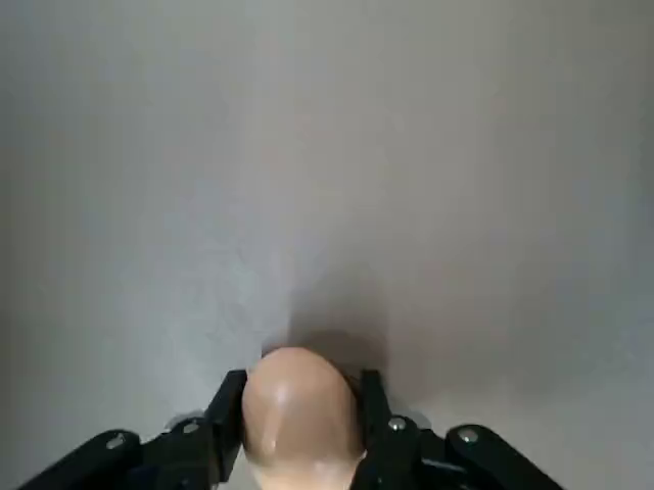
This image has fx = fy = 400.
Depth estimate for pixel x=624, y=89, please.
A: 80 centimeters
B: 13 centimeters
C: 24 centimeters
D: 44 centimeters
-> B: 13 centimeters
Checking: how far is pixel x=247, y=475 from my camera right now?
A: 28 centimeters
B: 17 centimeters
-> B: 17 centimeters
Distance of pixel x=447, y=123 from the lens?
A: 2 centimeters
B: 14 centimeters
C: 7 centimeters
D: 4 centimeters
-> B: 14 centimeters
